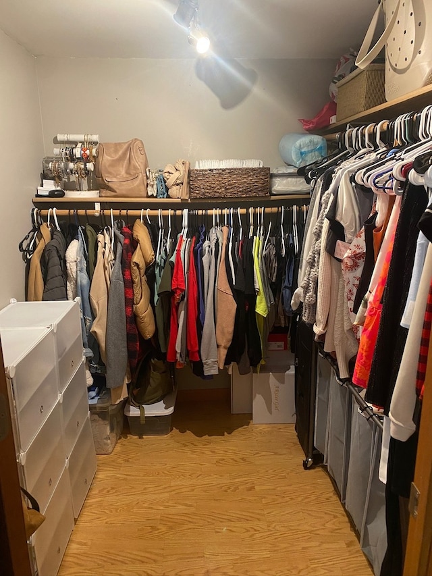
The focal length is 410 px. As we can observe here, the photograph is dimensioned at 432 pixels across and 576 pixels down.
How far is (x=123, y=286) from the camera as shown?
238 cm

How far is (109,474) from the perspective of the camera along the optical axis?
2346 mm

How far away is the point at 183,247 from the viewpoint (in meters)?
2.42

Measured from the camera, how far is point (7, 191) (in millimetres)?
2105

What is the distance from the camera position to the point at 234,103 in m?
2.66

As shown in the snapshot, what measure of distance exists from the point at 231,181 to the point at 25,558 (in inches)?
79.7

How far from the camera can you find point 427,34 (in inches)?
54.8

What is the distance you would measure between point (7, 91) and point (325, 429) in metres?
2.46

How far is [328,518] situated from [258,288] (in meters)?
1.23

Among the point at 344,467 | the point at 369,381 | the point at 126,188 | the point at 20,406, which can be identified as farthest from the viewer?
the point at 126,188

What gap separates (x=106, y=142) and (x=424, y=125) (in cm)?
193

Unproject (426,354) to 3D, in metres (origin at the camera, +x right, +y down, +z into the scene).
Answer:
(0.49, 0.15, 0.94)

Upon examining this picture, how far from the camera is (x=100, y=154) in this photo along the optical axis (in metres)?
2.43

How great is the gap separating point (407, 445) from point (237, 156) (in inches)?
84.5

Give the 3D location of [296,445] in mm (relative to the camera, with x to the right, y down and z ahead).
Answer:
(511, 997, 2580)

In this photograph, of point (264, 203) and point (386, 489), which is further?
point (264, 203)

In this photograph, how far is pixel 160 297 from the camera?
246cm

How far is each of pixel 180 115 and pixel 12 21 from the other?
1031mm

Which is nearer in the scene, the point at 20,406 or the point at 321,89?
the point at 20,406

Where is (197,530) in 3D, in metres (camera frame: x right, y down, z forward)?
(-0.09, 1.18, 1.98)

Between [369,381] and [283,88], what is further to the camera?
[283,88]

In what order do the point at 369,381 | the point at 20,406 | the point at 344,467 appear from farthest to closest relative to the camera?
1. the point at 344,467
2. the point at 20,406
3. the point at 369,381

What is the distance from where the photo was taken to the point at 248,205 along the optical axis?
9.00ft
